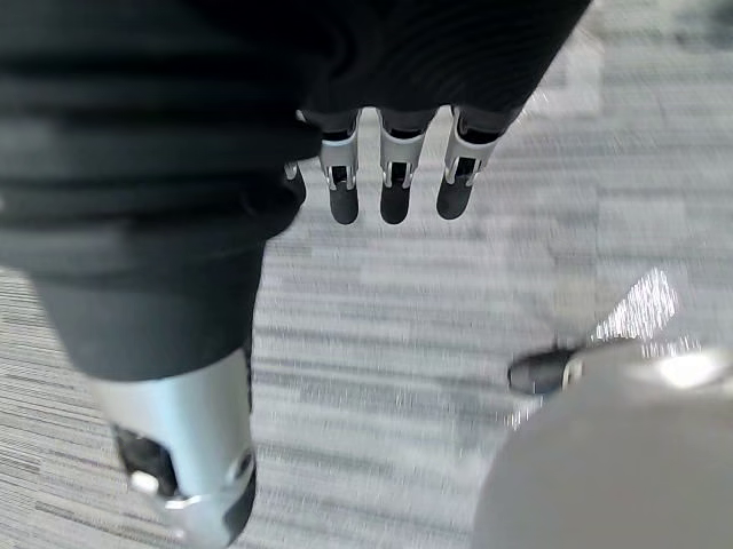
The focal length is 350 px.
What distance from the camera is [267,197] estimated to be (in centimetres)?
5.6

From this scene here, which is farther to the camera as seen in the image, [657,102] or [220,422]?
[657,102]

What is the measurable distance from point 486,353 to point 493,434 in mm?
121

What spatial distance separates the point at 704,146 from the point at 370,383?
2.045 ft

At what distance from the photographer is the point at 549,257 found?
1.752ft

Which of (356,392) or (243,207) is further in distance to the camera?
(356,392)

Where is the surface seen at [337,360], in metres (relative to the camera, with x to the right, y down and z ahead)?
(-0.034, 0.126, 0.596)

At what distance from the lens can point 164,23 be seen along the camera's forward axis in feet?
0.125

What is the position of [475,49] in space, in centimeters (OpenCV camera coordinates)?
(2.2, -4.4, 6.3)

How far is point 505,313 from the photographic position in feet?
1.774

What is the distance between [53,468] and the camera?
0.777 metres

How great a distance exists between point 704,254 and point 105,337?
691mm

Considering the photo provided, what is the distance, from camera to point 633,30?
0.549m

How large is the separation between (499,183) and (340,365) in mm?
401

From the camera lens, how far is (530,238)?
544 mm

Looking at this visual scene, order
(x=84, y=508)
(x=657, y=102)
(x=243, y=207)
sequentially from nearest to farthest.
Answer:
(x=243, y=207), (x=657, y=102), (x=84, y=508)

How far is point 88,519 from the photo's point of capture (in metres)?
0.738

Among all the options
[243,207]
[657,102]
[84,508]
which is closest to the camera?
[243,207]

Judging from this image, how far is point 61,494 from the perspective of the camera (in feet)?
2.502

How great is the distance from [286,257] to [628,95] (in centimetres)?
61.5

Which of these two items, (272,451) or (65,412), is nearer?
(272,451)

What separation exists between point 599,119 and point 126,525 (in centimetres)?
116.2

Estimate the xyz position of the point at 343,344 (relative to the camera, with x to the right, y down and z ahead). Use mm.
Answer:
(-25, 98, 596)
